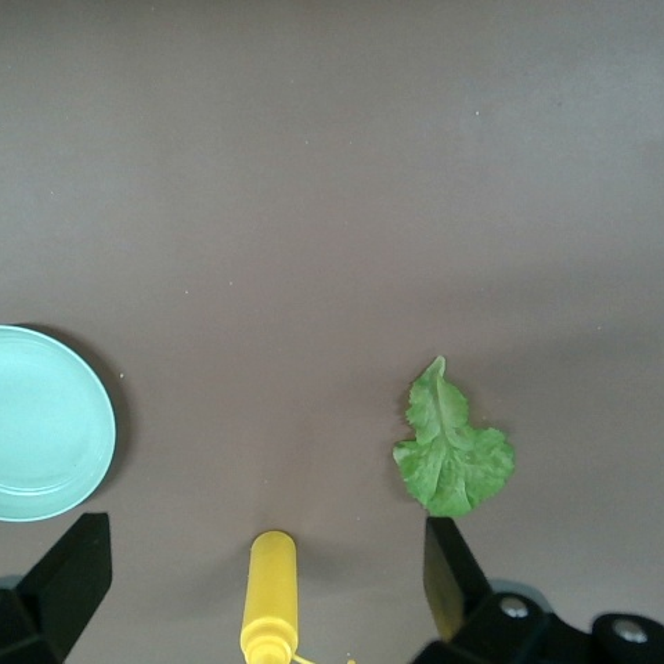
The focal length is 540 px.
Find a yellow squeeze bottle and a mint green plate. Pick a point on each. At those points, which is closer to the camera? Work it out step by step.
Yellow squeeze bottle: at (269, 637), depth ≈ 42.6 cm
Mint green plate: at (7, 415), depth ≈ 52.5 cm
Depths: 42.6 < 52.5
Closer to the camera: yellow squeeze bottle
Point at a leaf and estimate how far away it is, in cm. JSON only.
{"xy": [457, 464], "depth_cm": 55.1}
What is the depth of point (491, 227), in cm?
51.3
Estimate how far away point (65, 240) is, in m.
0.498
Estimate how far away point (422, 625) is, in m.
0.602
